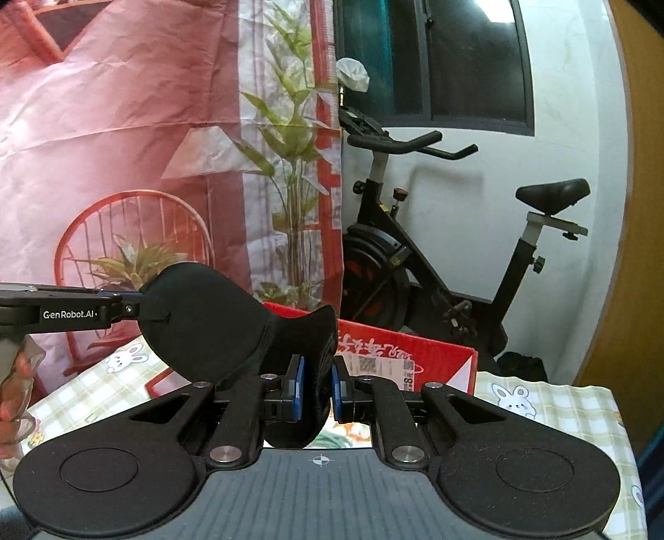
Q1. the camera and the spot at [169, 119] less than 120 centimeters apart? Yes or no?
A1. yes

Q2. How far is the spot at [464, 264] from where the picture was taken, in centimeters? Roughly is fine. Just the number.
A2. 119

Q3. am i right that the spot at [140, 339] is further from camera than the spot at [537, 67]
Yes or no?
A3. no

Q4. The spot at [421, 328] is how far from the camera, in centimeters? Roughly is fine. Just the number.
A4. 118

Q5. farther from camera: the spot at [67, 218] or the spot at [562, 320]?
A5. spot at [562, 320]

